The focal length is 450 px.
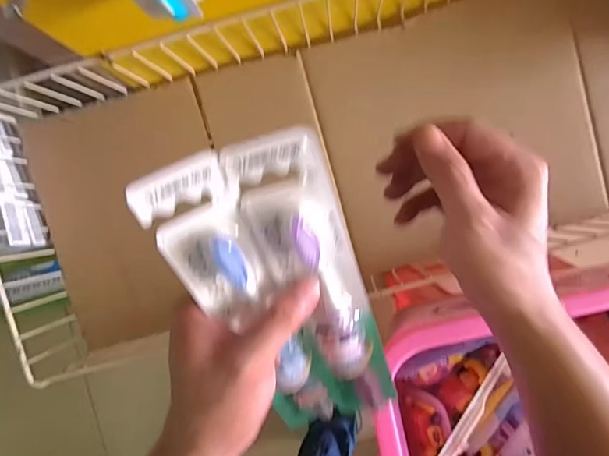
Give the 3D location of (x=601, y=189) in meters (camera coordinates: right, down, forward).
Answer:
(0.386, -0.049, 0.561)

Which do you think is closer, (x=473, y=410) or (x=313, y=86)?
(x=473, y=410)

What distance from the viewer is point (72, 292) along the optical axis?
2.113ft

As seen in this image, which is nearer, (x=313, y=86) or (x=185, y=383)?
(x=185, y=383)

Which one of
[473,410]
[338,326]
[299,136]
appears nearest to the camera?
[299,136]

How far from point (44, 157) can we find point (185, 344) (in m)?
0.49

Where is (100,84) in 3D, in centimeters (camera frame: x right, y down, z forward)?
(-25.0, -17.7, 59.1)

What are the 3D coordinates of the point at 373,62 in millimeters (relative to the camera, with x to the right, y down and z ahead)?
(89, -209, 577)

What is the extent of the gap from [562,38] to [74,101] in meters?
0.63

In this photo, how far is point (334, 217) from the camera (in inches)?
9.56

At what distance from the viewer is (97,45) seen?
0.50 meters

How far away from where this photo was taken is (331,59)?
1.928 feet

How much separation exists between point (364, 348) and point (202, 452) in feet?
0.37

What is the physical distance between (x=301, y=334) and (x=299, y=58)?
1.357 feet

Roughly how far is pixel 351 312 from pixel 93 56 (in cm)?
42.0

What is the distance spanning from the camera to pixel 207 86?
1.997ft

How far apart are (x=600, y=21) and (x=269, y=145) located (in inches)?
21.63

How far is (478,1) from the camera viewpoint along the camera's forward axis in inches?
22.07

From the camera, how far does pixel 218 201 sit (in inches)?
9.12

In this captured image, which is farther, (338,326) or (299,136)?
(338,326)

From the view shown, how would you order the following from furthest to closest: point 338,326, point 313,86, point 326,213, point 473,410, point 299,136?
point 313,86
point 473,410
point 338,326
point 326,213
point 299,136

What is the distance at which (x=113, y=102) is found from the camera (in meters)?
0.62

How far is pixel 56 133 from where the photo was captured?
62.8 cm
